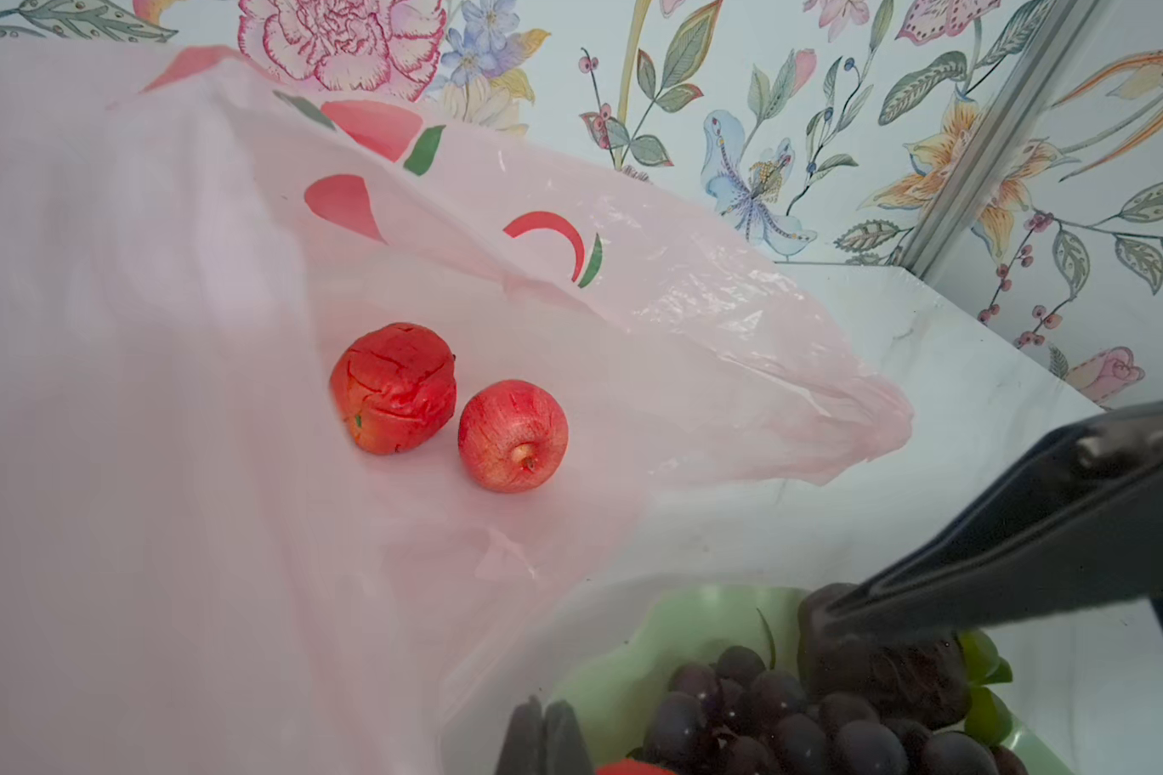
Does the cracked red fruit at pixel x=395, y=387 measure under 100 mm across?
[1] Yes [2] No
1
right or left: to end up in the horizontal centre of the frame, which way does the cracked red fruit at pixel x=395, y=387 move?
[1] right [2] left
1
